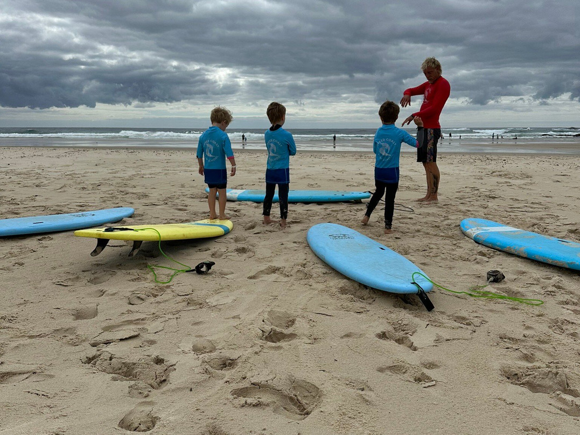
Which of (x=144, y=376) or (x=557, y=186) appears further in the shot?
(x=557, y=186)

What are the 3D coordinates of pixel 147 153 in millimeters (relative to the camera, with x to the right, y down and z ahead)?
(-5205, -2357, 15050)

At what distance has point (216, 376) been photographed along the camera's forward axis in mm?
1912

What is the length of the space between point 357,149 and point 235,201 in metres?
13.6

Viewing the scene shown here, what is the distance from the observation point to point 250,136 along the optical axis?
118ft

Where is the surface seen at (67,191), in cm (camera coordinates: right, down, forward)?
(-354, -41, 652)

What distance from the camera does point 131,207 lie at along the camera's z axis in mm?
5455

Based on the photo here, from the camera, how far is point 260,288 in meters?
2.94

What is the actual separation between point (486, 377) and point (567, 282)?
1.65 meters

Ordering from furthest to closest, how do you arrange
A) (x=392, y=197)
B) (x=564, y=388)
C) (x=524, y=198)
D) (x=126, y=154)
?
(x=126, y=154) → (x=524, y=198) → (x=392, y=197) → (x=564, y=388)

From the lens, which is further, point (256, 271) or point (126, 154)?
point (126, 154)

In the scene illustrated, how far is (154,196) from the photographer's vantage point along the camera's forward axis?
6.24m

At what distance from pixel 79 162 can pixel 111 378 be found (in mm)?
10345

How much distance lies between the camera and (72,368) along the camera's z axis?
1969 mm

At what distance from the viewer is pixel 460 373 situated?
195cm

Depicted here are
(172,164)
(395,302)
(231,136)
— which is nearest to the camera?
(395,302)

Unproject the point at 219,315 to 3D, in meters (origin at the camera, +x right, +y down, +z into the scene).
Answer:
(-0.43, 0.60, 2.53)

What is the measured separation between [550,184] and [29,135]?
3722 cm

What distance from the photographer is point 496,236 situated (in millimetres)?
3889

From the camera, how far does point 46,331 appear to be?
2.31 metres

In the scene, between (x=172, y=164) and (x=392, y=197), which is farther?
(x=172, y=164)

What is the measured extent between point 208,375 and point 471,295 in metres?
1.88

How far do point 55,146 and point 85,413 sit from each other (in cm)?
2119
